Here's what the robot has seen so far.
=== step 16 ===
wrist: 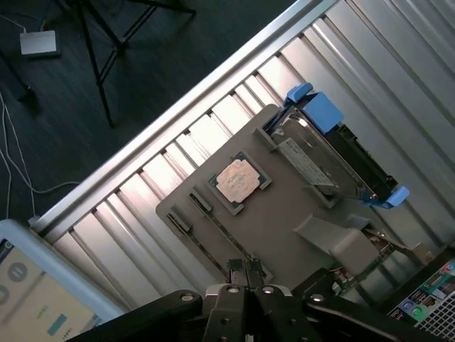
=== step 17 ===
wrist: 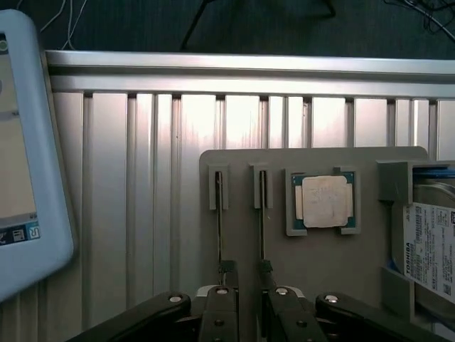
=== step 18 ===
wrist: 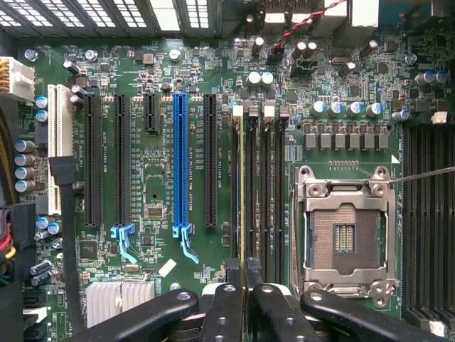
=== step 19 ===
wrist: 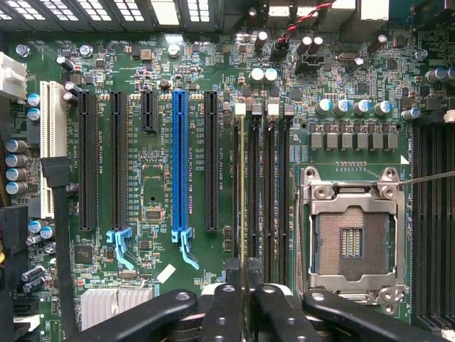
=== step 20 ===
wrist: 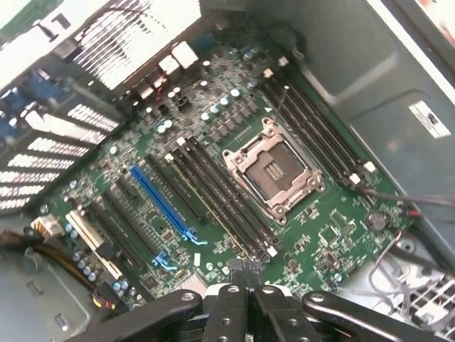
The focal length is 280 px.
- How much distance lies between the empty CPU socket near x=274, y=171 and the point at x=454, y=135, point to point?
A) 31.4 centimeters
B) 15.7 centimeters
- B
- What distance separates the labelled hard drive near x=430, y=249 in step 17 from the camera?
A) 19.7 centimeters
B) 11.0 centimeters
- A
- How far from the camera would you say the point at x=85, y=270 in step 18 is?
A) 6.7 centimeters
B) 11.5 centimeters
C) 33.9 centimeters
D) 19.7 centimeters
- D
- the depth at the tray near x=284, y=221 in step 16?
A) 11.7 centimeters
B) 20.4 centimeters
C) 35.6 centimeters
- C
